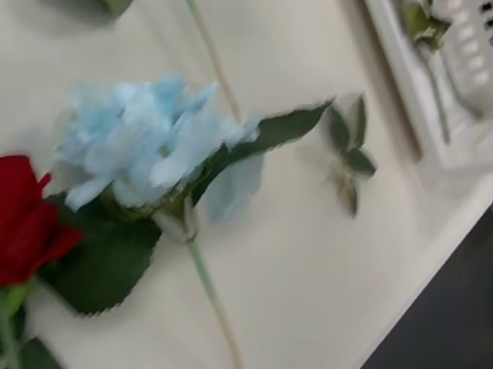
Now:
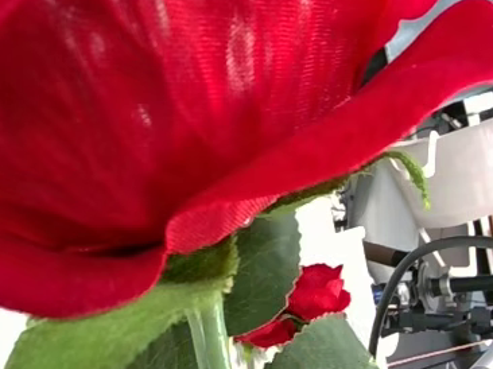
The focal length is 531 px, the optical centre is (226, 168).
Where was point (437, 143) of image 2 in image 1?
out of view
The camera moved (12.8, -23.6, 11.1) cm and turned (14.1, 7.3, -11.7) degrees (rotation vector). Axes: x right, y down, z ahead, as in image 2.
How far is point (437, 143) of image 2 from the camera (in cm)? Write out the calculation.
Same point in image 1: out of view, so can't triangulate
Depth ≈ 188.1 cm
